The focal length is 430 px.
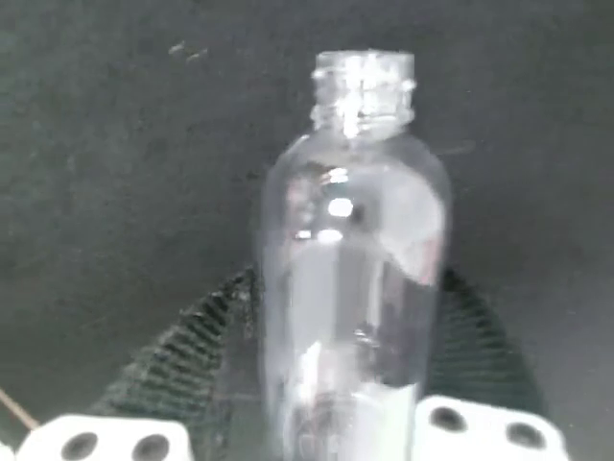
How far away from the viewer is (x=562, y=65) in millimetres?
106

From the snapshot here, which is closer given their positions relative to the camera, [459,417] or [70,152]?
[459,417]

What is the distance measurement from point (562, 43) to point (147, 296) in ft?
0.412

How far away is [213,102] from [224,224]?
3.2cm

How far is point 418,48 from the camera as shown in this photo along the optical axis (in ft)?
0.334

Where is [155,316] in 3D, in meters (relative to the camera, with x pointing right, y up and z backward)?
(-0.043, -0.027, -0.128)

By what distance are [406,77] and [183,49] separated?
0.051 meters

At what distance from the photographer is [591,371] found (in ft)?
0.491

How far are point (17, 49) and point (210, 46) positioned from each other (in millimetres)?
42

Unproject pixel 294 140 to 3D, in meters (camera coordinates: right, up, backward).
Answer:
(-0.002, 0.020, -0.106)

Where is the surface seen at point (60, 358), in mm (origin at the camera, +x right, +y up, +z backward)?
(-73, -41, -133)

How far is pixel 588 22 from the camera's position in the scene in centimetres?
10.2

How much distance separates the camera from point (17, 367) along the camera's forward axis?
0.133 meters

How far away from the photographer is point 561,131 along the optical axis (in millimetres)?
112

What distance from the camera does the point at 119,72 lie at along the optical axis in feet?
0.327

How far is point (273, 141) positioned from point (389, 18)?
38 millimetres

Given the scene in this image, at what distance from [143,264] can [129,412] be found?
0.154 feet

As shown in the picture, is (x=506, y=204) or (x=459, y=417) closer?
(x=459, y=417)

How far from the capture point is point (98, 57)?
0.098 m

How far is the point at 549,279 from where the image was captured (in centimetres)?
13.2
